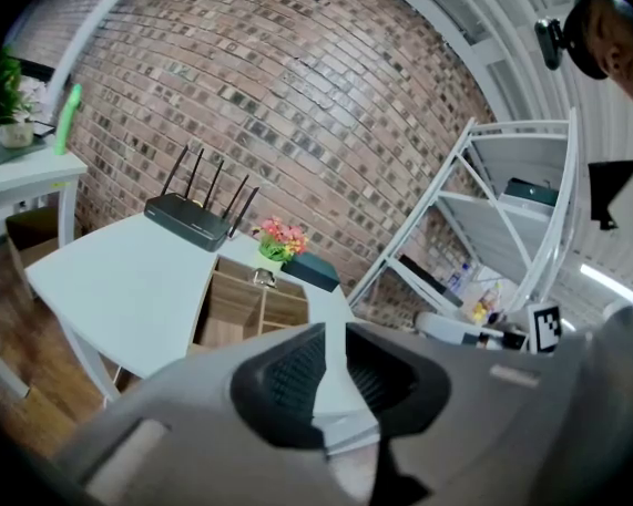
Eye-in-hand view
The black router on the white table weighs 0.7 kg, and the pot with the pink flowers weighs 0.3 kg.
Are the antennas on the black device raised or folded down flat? The antennas are raised, pointing up at a slant.
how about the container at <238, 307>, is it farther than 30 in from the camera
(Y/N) N
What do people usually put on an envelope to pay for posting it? A postage stamp
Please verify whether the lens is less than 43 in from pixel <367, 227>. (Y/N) Y
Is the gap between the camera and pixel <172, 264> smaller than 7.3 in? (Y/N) N
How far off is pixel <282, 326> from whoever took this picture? 10.6 in
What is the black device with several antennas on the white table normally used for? It is a router, normally used to provide a wireless internet connection.
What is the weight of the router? 0.7 kg
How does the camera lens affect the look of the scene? The wide-angle lens makes the scene look strongly curved and distorted, with dark corners.
